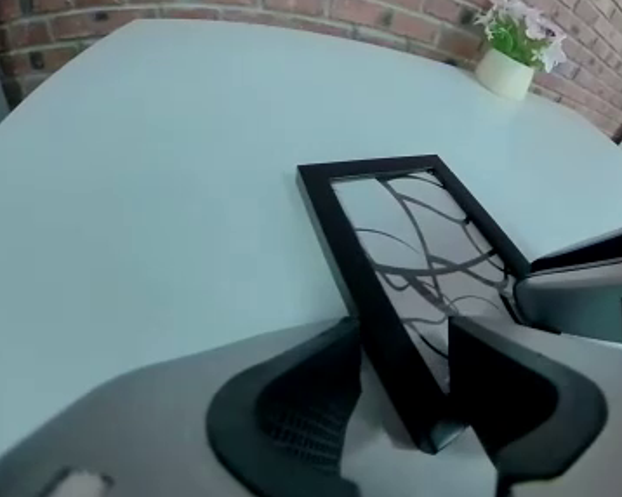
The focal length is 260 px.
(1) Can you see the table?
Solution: yes
